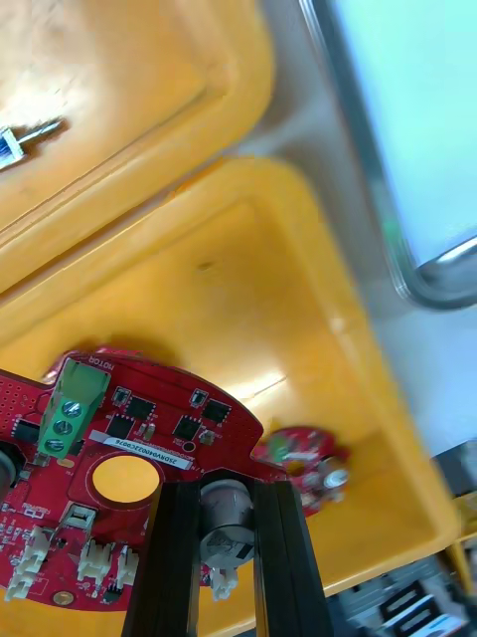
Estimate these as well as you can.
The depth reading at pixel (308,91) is 0.197 m.
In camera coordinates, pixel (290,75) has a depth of 0.193 m.
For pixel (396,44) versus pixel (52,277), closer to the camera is pixel (52,277).
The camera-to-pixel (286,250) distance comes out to 0.233 m.
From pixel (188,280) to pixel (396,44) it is 0.160 m.
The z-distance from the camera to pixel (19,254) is 0.153 m.
